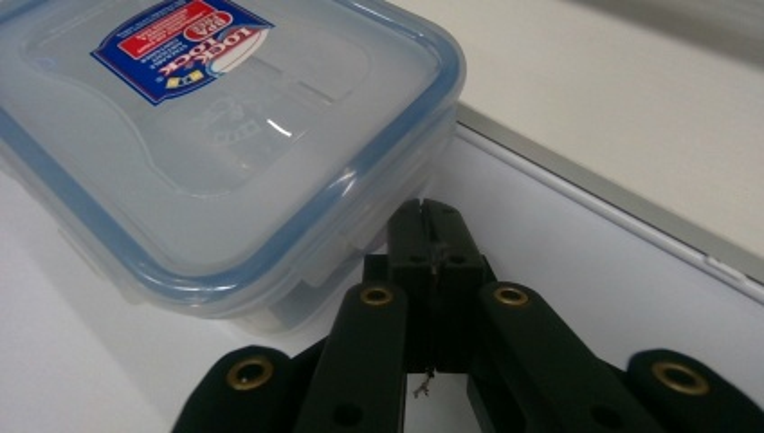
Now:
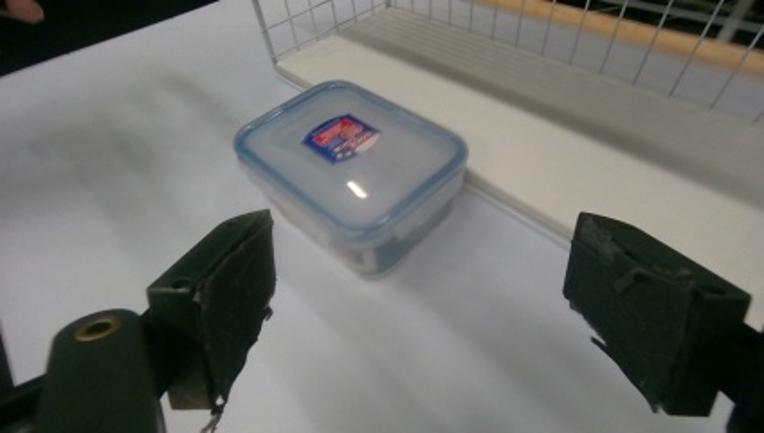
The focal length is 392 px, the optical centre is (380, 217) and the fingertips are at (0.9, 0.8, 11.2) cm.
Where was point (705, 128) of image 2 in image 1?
out of view
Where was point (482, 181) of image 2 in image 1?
[481, 119]
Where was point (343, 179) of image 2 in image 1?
[181, 141]
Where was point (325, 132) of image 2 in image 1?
[148, 30]
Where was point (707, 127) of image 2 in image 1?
out of view
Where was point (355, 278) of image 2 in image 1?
[247, 335]
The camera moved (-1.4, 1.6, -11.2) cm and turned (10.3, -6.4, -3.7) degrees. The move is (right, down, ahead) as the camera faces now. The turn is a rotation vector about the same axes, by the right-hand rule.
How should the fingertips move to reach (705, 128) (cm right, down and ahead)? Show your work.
In image 1: out of view, so can't triangulate
Depth by eye ≈ 25.2 cm
Right of the camera ≈ 21.1 cm
Down from the camera ≈ -5.8 cm
Offset = (right, down, depth) - fingertips = (21.1, -5.8, 25.2) - (0.9, 0.8, 11.2) = (20.2, -6.6, 14.0) cm
Is that point where the fingertips would close? no
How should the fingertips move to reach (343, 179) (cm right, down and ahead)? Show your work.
In image 1: (181, 141)
Lens distortion: small
With the camera's turn undone = (181, 141) rotated by (-10.3, 6.4, 3.7) degrees = (239, 204)
Disparity in x = 239 - 343 = -104 px
Pixels from centre = 239 - 380 = -141 px
Depth = (focal length · move right - pixels from centre · move ahead) / disparity = (392 · (-1.4) - (-141) · (-11.2)) / (-104) = (-548.8 - 1579.2) / (-104) = -2128 / (-104) = 20.5 cm
Right of the camera = (x - centre x) · depth / focal length = (343 - 380) · 20.5 / 392 = -1.9 cm
Down from the camera = (y - centre y) · depth / focal length = (179 - 217) · 20.5 / 392 = -2.0 cm
Offset = (right, down, depth) - fingertips = (-1.9, -2.0, 20.5) - (0.9, 0.8, 11.2) = (-2.8, -2.8, 9.3) cm
Is that point where the fingertips would close? no
